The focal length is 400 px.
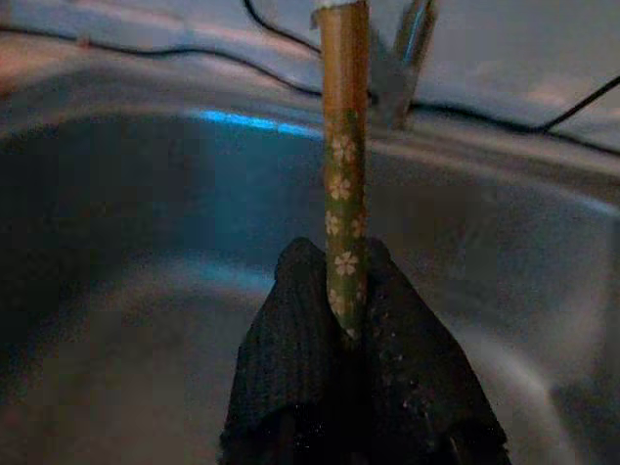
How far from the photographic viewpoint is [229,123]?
296 mm

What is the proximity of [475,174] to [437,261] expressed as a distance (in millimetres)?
79

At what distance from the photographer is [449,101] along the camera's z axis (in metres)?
0.350

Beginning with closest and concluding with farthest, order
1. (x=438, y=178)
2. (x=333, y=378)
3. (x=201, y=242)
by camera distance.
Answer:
(x=333, y=378), (x=438, y=178), (x=201, y=242)

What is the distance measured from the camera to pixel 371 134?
0.995 feet

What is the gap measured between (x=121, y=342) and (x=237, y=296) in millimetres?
98

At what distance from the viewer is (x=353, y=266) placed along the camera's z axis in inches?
2.77

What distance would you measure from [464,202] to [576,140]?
14.3cm

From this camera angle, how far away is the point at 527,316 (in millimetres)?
320

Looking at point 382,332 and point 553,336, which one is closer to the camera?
point 382,332

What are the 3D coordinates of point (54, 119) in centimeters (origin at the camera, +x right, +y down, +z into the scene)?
(-16.6, -7.3, 25.3)

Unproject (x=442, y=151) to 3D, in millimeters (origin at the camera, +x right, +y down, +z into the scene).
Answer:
(100, -61, 298)

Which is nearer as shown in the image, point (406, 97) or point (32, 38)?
point (406, 97)

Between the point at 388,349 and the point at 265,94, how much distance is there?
303 millimetres

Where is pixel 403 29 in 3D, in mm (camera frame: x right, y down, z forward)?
(70, -151, 292)

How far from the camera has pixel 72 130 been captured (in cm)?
26.0

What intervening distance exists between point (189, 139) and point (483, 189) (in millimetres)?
223

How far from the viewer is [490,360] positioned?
0.342m

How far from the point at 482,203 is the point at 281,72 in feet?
0.659

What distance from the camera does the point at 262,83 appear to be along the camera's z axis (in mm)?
345

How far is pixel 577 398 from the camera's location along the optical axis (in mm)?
298

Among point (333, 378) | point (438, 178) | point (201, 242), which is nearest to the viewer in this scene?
point (333, 378)

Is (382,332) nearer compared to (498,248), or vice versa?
(382,332)
